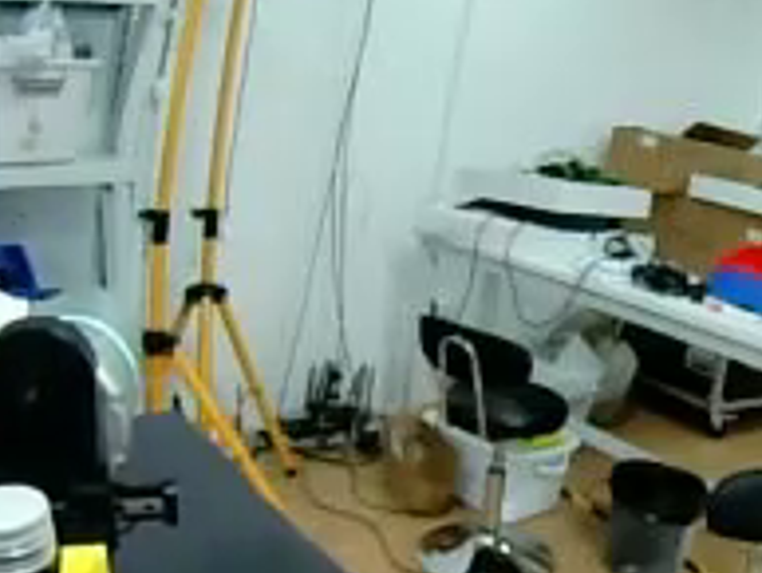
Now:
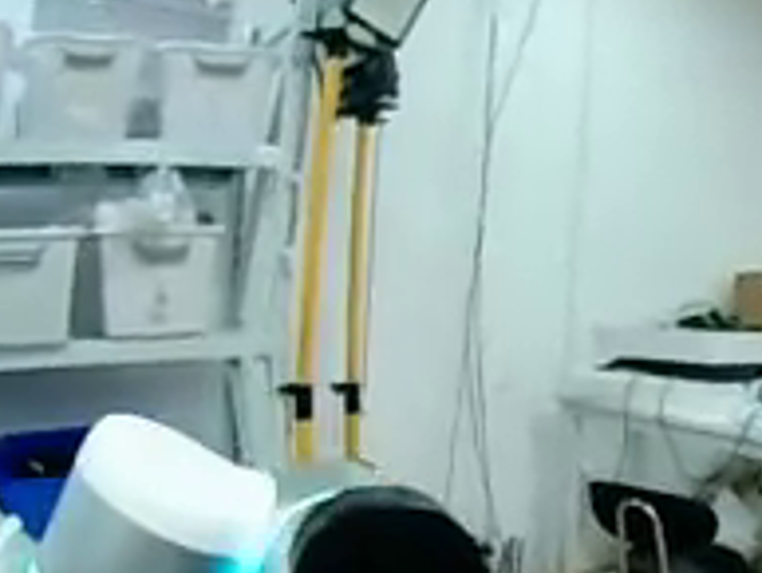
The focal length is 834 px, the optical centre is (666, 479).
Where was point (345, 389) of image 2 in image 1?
[204, 215]
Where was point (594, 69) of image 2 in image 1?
out of view
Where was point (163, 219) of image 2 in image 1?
[41, 54]
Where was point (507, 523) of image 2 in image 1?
[358, 351]
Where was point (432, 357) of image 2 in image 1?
[298, 187]
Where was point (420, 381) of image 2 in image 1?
[282, 208]
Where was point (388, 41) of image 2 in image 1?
out of view
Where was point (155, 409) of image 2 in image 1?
[29, 231]
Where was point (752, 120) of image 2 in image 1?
out of view
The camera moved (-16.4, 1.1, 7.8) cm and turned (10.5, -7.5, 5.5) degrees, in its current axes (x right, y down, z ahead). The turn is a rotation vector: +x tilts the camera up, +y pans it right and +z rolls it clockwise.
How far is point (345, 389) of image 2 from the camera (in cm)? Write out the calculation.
In image 1: (204, 215)
Lens distortion: too large to triangulate
Depth by eye ≈ 191.7 cm
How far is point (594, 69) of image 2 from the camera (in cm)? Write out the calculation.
In image 1: out of view, so can't triangulate
Depth by eye ≈ 261.6 cm
